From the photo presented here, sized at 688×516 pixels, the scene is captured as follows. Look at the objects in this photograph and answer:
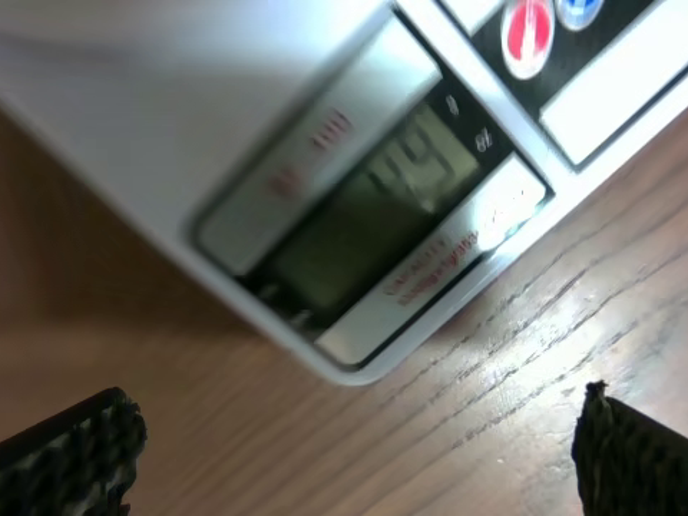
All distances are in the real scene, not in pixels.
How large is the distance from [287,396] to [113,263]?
63 millimetres

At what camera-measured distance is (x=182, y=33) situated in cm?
9.6

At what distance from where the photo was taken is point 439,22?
0.313 ft

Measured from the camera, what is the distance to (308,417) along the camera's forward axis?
14.3 centimetres

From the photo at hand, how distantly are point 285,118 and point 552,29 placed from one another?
60mm

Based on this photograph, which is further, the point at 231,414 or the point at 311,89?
the point at 231,414

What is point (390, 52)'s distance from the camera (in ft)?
0.318

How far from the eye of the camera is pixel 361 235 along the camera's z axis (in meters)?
0.109

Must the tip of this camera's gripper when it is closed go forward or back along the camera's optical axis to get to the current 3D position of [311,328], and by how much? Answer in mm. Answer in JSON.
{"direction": "forward", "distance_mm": 21}

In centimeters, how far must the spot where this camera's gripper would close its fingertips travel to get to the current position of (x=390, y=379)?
4.4

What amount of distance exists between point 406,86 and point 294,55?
0.080ft

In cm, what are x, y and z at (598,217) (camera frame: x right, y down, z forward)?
(6.9, -1.1, 12.3)

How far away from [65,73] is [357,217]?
69 millimetres

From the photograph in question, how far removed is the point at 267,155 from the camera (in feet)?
0.338

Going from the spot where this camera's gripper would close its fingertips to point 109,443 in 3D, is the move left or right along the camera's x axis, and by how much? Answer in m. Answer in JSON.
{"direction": "left", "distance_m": 0.048}

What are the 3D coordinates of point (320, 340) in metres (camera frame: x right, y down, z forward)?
(-0.006, 0.021, 0.118)

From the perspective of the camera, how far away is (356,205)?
10.7 cm

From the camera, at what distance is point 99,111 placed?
102 millimetres

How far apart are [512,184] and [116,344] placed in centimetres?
12.0

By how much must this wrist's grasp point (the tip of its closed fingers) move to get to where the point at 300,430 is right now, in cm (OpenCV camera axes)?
(-1.6, 2.0, 4.9)

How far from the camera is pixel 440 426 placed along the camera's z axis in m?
0.141

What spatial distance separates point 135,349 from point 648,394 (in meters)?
0.154

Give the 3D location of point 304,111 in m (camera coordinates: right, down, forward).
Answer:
(-0.008, -0.032, 0.100)

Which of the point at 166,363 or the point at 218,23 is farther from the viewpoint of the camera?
the point at 166,363
